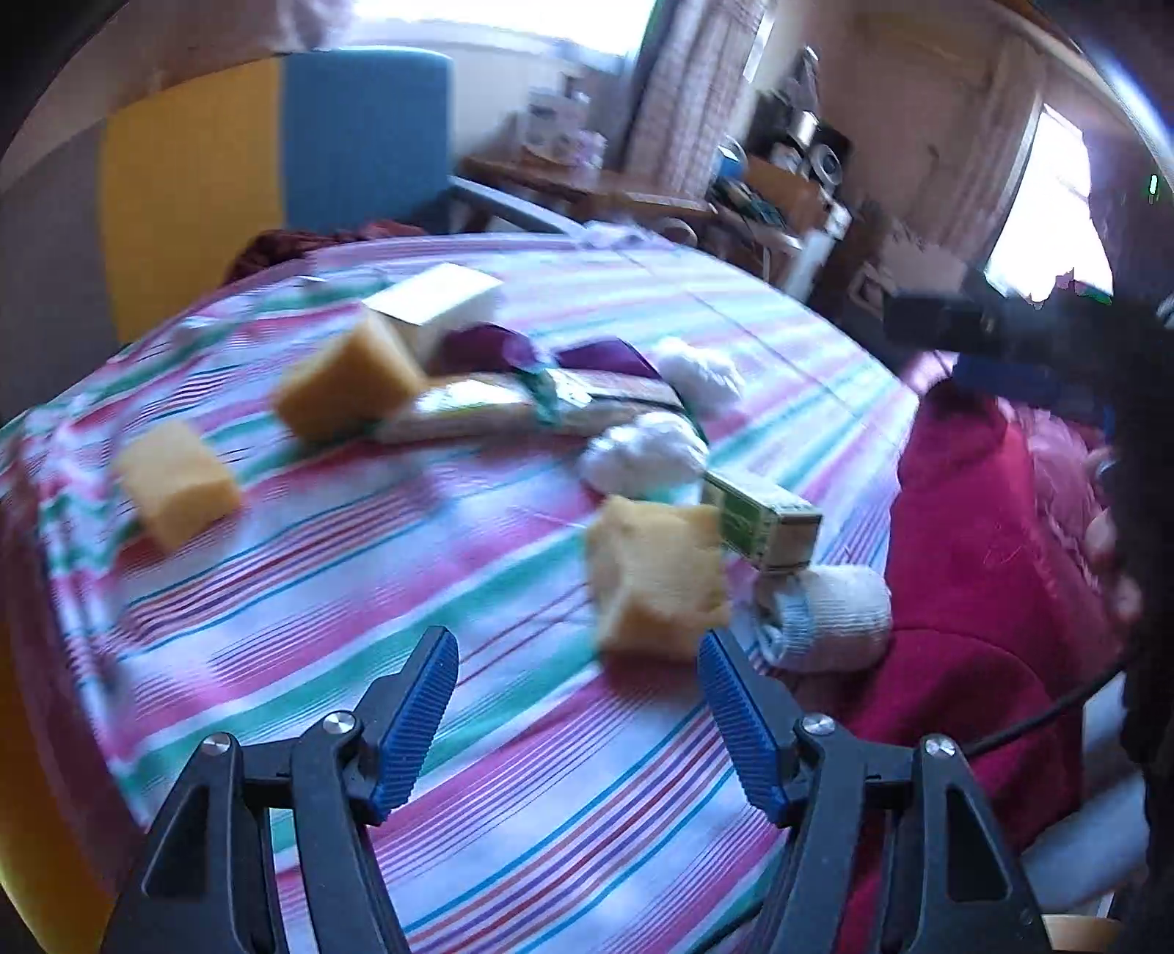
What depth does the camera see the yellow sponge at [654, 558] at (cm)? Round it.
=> 19 cm
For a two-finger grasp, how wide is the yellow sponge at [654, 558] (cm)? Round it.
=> 6 cm
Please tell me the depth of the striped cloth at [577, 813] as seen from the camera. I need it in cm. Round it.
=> 14 cm
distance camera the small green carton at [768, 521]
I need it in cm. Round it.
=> 19 cm
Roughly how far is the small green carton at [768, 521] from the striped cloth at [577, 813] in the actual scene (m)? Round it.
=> 0.15 m
